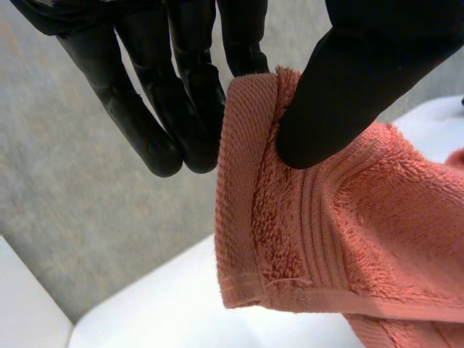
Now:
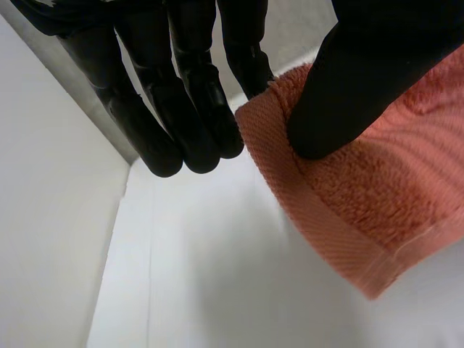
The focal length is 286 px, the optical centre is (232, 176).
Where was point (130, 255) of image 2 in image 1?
out of view
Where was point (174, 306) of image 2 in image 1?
out of view
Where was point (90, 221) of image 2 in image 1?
out of view
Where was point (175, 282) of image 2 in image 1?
out of view
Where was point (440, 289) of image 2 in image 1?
out of view
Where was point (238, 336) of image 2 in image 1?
out of view
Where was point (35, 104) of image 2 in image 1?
out of view
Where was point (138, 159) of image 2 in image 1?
[84, 318]
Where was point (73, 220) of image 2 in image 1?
out of view
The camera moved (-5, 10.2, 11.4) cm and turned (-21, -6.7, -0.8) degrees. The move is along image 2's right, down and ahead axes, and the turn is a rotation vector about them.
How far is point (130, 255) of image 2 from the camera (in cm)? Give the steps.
In image 1: out of view, so can't triangulate
Estimated depth ~ 35.8 cm
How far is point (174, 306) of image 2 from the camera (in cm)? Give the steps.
In image 1: out of view, so can't triangulate
Estimated depth ~ 26.3 cm
